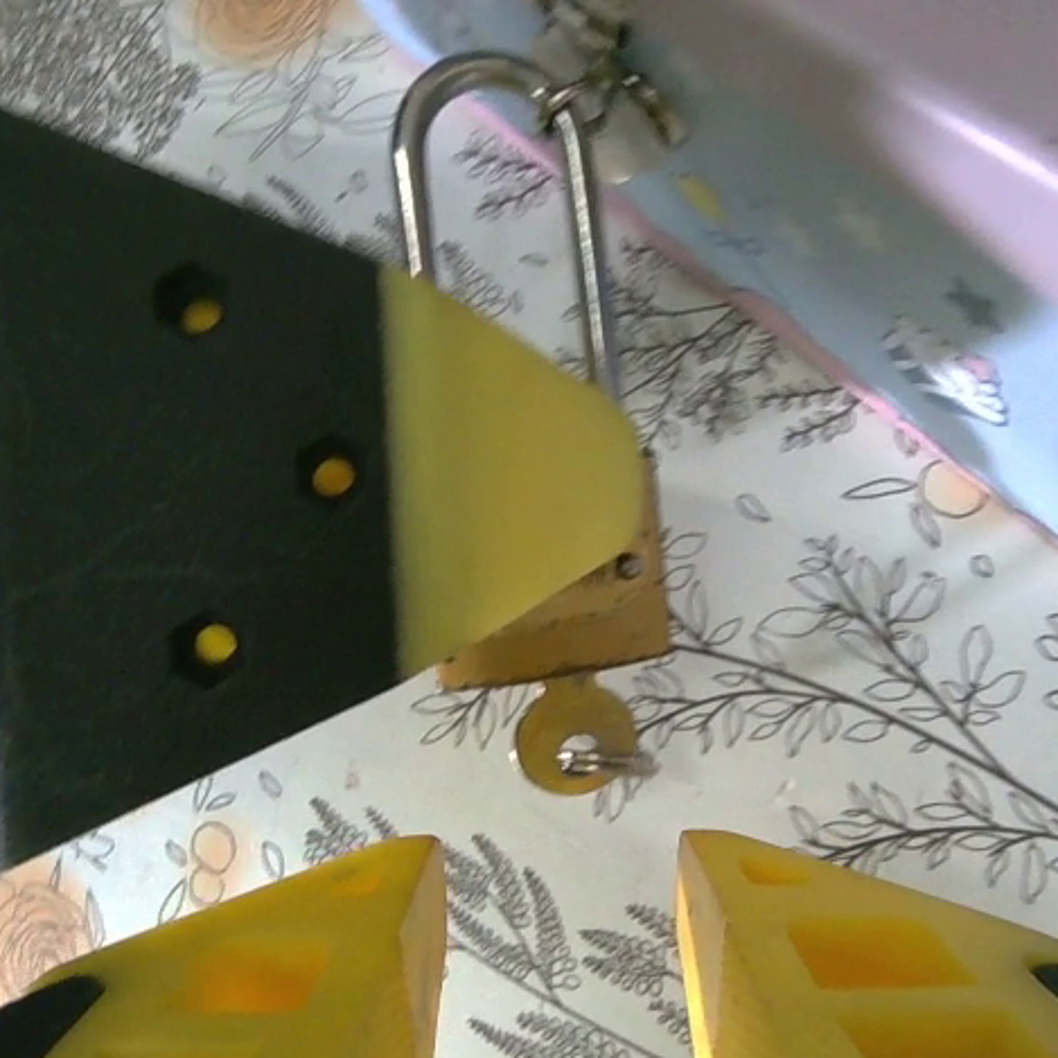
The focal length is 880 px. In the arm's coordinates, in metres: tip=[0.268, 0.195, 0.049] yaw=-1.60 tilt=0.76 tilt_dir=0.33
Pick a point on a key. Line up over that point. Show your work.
Key: at (580, 741)
Spot straight below the gripper: (638, 848)
Offset right in the picture ~ -0.006 m
Offset up in the picture ~ 0.015 m
Picture right, in the arm's axes = (cos(yaw), sin(yaw)) = (cos(-1.60), sin(-1.60)) = (-0.029, -1.000)
Picture up, in the arm's axes = (-sin(yaw), cos(yaw)) = (1.000, -0.029)
Move = offset right * picture right + offset up * picture up = -0.006 * (-0.029, -1.000) + 0.015 * (1.000, -0.029) = (0.015, 0.006) m
Goal = tip + move = (0.268, 0.195) + (0.015, 0.006) = (0.283, 0.201) m
Distance to move = sqrt(0.015**2 + 0.006**2) = 0.016 m
Lined up already (within 0.02 m)? 0.016 < 0.02, so yes
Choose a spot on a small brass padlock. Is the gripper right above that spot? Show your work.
Small brass padlock: at (580, 614)
Spot straight below the gripper: (638, 848)
Offset right in the picture ~ 0.001 m
Offset up in the picture ~ 0.028 m
Picture right, in the arm's axes = (cos(yaw), sin(yaw)) = (cos(-1.60), sin(-1.60)) = (-0.029, -1.000)
Picture up, in the arm's axes = (-sin(yaw), cos(yaw)) = (1.000, -0.029)
Move = offset right * picture right + offset up * picture up = 0.001 * (-0.029, -1.000) + 0.028 * (1.000, -0.029) = (0.028, -0.002) m
Goal = tip + move = (0.268, 0.195) + (0.028, -0.002) = (0.296, 0.193) m
Distance to move = sqrt(0.028**2 + (-0.002)**2) = 0.028 m
Lined up (within 0.02 m)? 0.028 >= 0.02, so no
